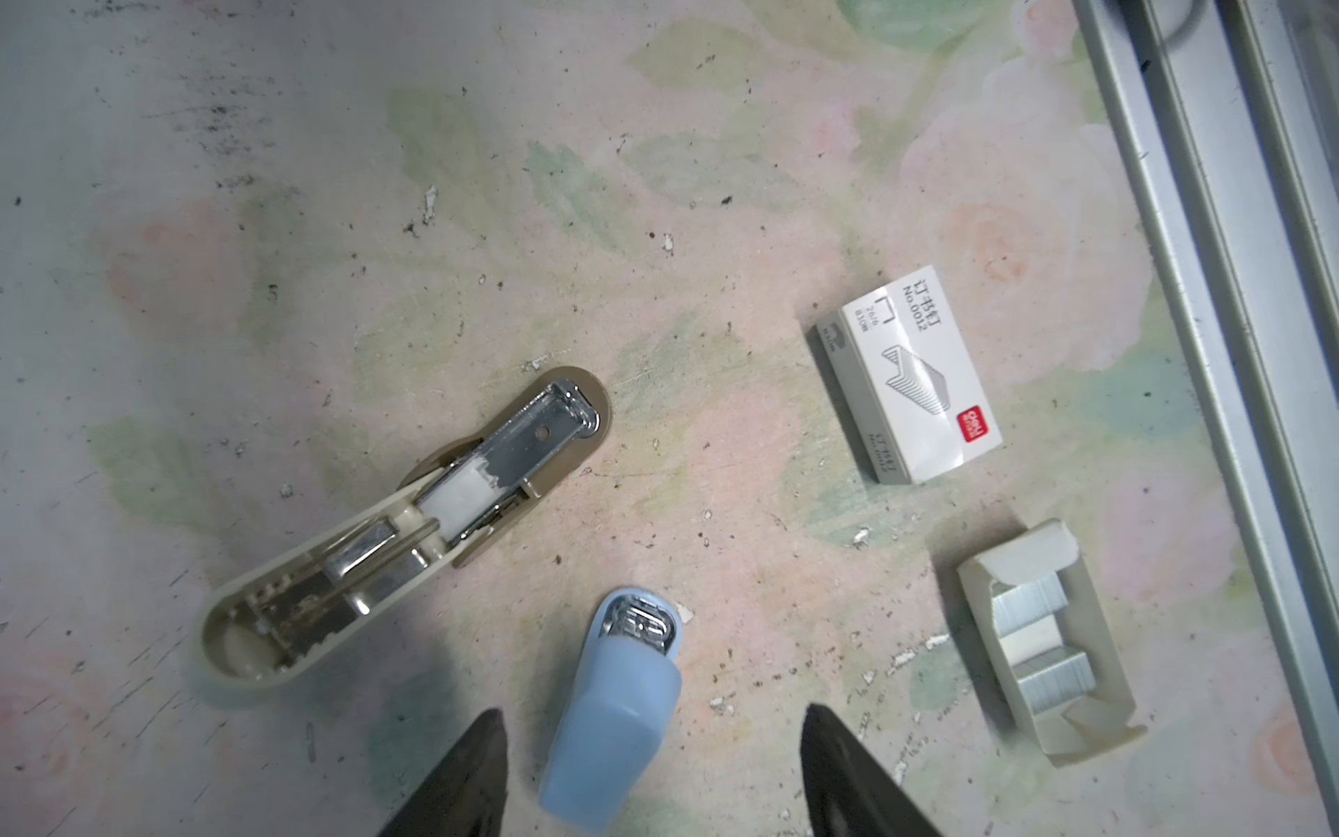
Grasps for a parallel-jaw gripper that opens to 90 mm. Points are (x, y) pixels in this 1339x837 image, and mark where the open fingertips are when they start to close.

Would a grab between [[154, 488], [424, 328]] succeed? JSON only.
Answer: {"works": false, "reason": "misses"}

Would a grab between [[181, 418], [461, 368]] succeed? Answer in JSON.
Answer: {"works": false, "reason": "misses"}

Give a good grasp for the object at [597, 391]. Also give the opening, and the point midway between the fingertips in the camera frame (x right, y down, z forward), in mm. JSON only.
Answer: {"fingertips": [[213, 589], [494, 551]], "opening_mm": 70, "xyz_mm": [-74, 26, 116]}

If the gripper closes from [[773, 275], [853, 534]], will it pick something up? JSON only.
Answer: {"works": false, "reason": "misses"}

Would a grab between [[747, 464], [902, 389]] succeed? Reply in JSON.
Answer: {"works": false, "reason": "finger_hits_object"}

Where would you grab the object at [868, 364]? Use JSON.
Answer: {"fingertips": [[820, 418], [976, 344]]}

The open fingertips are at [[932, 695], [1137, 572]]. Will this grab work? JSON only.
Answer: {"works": true}

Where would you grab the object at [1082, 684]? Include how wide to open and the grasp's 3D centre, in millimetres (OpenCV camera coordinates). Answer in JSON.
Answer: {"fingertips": [[954, 666], [1111, 598]], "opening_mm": 55, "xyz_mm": [124, 53, 152]}

